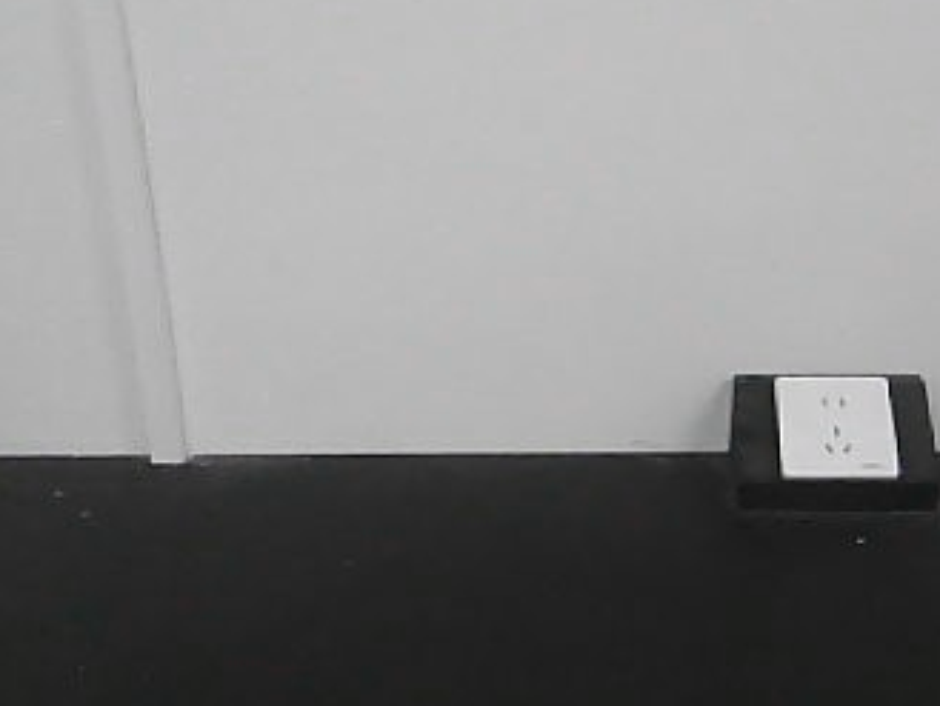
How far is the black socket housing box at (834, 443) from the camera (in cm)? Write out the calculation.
Actual size ≈ 10.9 cm
Opposite edges: (834, 373), (834, 513)
Size in the image = 513 - 373 = 140 px
Focal length ≈ 1410 px
Distance from the camera = focal length · actual size / size in the image = 1410 · 10.9 / 140 = 109.8 cm
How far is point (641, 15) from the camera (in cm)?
96.5
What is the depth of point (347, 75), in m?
0.979
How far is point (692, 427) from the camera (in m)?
1.097
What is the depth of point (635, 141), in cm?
100.4
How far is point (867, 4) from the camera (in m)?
0.965
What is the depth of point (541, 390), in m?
1.087
